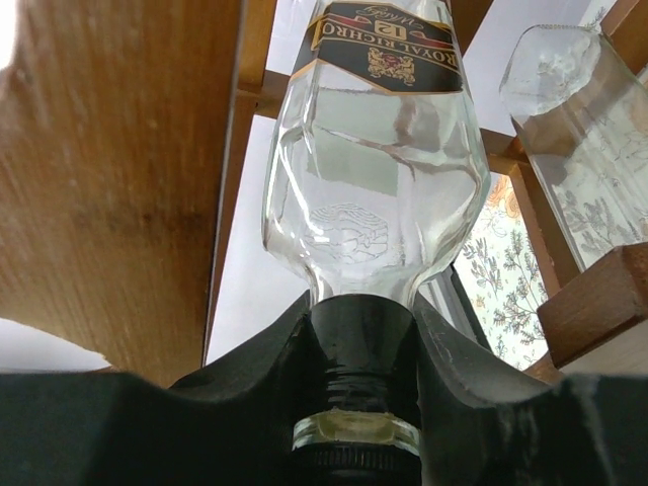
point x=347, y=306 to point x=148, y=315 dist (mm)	46
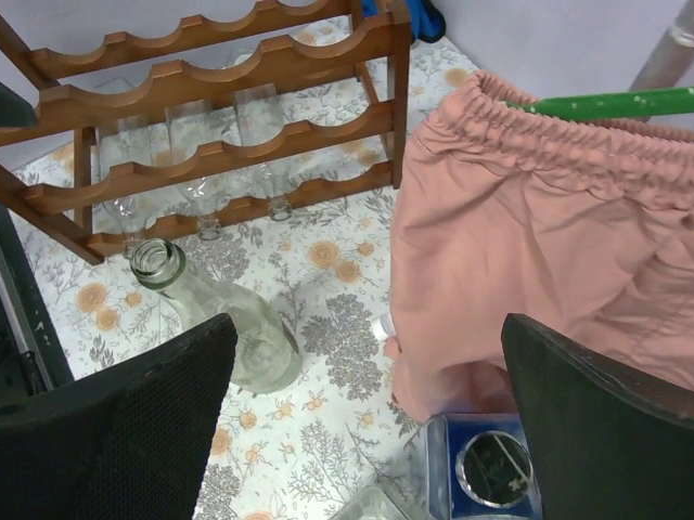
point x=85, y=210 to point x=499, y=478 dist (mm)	594
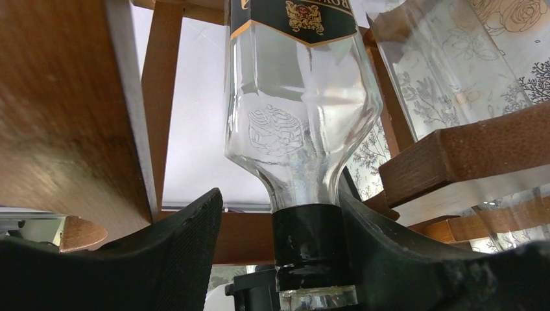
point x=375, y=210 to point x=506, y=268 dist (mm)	76
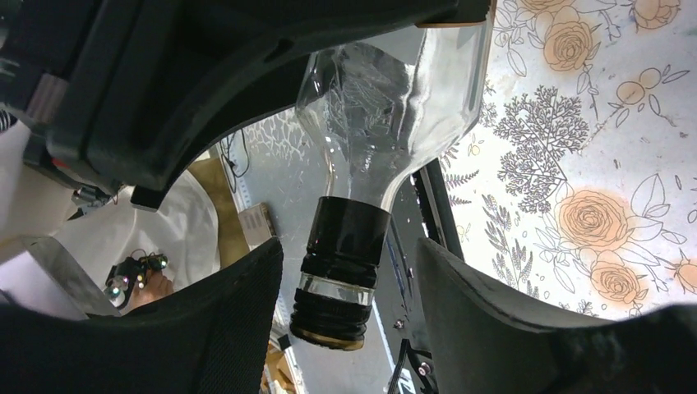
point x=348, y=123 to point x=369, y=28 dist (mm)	30
